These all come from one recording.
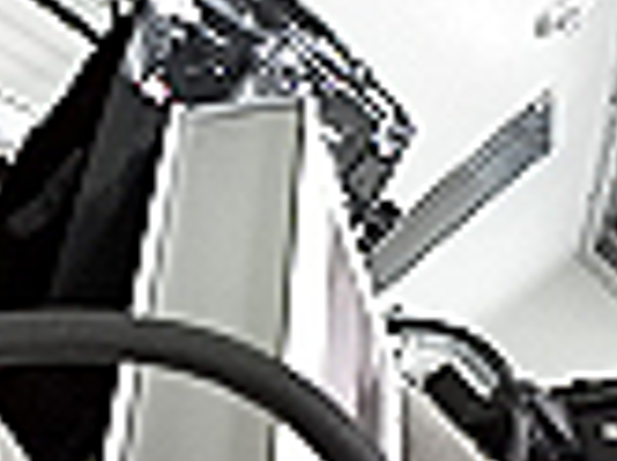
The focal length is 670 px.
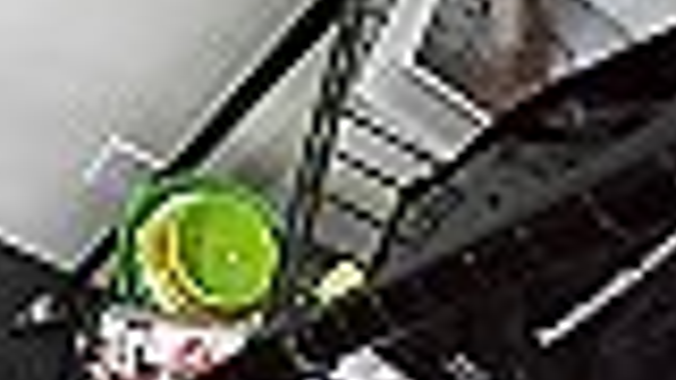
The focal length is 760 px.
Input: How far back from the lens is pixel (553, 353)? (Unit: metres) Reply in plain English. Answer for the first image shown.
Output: The range from the camera to pixel (553, 353) is 3.53 m.
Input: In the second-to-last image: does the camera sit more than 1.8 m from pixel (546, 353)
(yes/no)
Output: Yes
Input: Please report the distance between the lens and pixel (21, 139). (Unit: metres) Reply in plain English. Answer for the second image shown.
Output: The distance between the lens and pixel (21, 139) is 0.88 m.
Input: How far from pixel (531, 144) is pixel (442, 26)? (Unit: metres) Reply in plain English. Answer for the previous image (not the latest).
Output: In the real scene, pixel (442, 26) and pixel (531, 144) are separated by 0.82 m, point to point.
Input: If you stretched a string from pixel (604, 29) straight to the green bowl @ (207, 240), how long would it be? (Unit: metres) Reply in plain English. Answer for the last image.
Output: The green bowl @ (207, 240) lies at a distance from pixel (604, 29) of about 0.38 m.
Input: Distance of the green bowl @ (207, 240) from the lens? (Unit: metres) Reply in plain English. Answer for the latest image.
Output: The distance from the camera to the green bowl @ (207, 240) is 0.71 m.
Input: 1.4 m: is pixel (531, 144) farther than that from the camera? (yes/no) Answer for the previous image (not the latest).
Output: Yes
